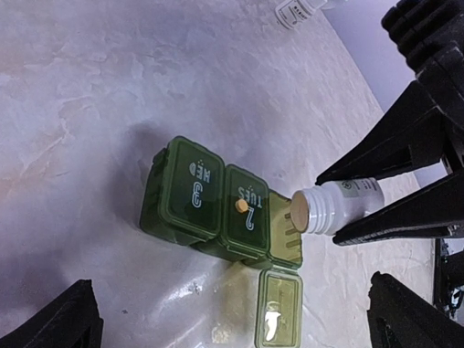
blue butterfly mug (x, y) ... not found
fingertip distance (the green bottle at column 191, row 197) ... no green bottle in view
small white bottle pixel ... column 338, row 205
